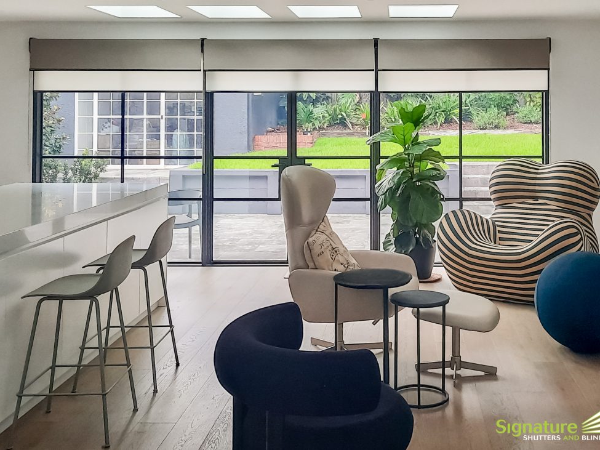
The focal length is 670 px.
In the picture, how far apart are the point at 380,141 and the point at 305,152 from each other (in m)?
1.28

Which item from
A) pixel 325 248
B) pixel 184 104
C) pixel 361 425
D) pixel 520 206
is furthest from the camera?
pixel 184 104

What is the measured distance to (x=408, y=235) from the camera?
631 cm

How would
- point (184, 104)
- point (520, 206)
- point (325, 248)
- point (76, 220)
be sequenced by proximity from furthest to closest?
point (184, 104), point (520, 206), point (325, 248), point (76, 220)

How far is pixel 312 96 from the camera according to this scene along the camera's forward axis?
733 cm

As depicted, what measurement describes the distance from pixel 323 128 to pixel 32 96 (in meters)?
3.16

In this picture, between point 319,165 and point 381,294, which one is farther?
point 319,165

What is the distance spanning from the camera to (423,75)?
278 inches

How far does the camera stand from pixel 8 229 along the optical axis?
279 cm

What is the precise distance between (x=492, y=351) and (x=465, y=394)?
0.84 metres

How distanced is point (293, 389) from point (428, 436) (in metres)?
1.58

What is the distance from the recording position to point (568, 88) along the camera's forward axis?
6.93 metres

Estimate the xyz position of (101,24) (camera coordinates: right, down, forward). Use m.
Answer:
(-2.12, -2.14, 7.20)

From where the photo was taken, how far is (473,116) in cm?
721

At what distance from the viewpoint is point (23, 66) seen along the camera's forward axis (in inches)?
284

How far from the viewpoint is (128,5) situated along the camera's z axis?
20.6ft

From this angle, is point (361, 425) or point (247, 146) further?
point (247, 146)

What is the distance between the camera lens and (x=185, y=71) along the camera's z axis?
7165 mm

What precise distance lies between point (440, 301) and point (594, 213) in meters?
4.24

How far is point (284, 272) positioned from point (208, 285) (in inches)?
38.1

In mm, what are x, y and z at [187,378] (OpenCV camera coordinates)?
(-630, 857, 3766)

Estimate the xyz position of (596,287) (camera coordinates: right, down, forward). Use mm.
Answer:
(1750, 370, 3957)

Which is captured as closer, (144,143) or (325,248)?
(325,248)
